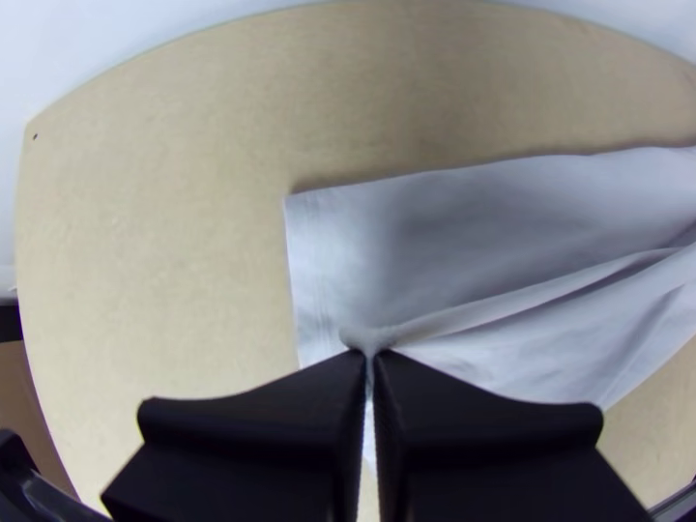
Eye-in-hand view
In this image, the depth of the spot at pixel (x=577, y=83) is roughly 226 millimeters.
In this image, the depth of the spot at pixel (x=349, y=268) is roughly 196 millimeters.
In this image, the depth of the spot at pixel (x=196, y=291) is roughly 191 millimeters.
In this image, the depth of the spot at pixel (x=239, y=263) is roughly 194 millimeters.
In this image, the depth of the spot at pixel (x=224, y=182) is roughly 198 millimeters.
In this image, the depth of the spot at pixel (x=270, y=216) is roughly 198 millimeters.
